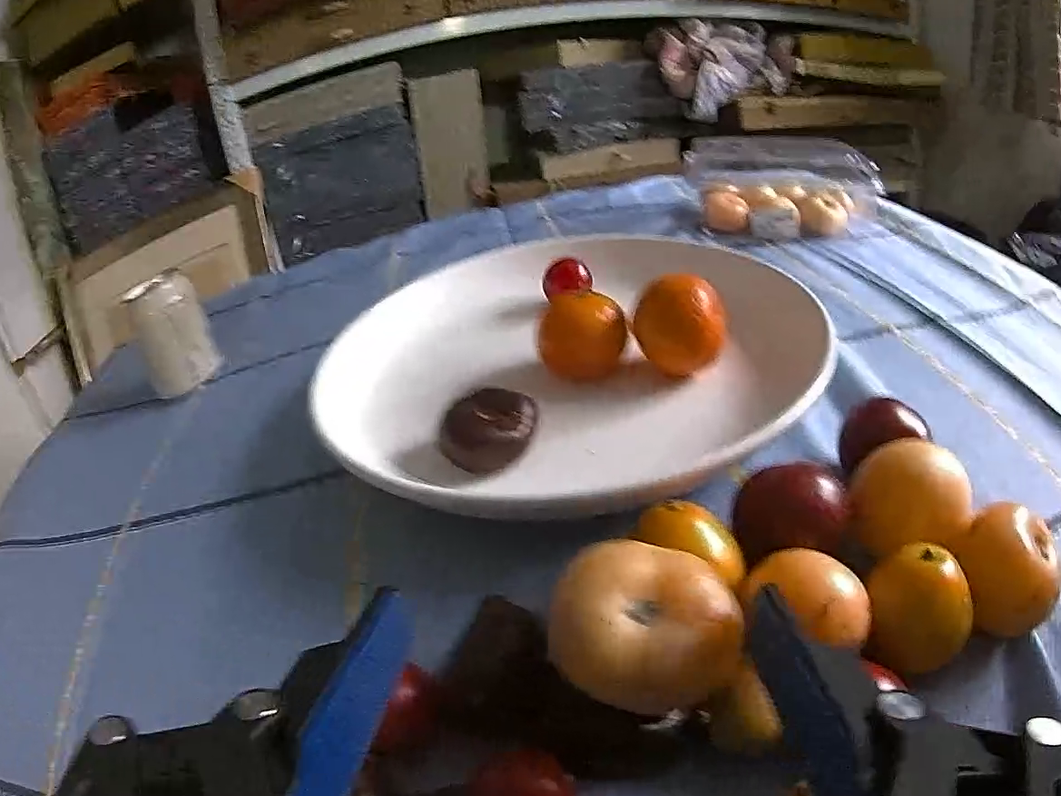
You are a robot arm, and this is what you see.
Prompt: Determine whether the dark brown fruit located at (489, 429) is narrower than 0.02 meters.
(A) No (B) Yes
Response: (A)

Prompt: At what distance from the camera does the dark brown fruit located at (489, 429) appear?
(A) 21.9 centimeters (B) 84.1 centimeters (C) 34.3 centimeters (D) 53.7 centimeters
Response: (A)

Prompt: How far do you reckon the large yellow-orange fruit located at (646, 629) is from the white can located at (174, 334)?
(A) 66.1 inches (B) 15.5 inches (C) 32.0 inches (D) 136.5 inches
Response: (B)

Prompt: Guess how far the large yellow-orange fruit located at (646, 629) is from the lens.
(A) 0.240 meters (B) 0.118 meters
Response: (B)

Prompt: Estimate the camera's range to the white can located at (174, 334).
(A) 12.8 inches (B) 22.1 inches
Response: (A)

